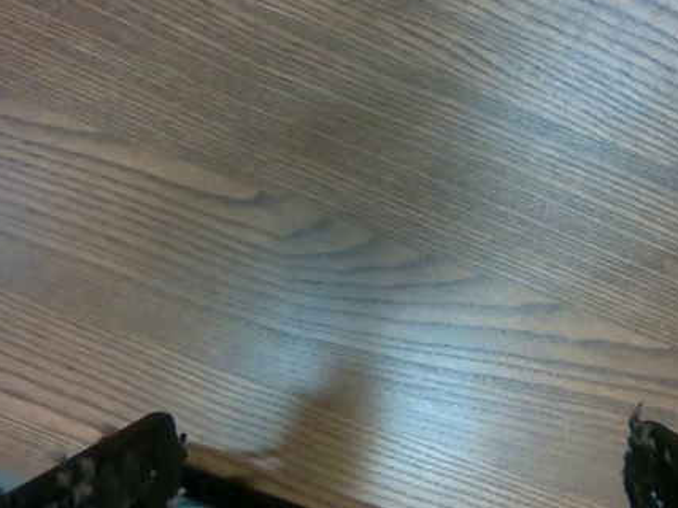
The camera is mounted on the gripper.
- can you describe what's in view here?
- it's a close view of a flat surface with a streaky grain pattern, and there's nothing sitting out in the middle of it. some light reflects off it, and worn gripper tips show at the bottom left and bottom right corners.
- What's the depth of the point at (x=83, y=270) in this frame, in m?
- Roughly 0.336 meters.
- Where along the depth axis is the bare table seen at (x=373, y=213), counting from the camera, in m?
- Roughly 0.288 meters.
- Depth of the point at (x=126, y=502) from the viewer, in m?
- Roughly 0.084 meters.
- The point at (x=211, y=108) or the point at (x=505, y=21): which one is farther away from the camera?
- The point at (x=211, y=108).
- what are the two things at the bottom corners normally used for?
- they look like gripper fingers, which are used for grabbing and holding things.
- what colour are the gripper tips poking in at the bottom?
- they're mostly black, with some paler scuffed patches.
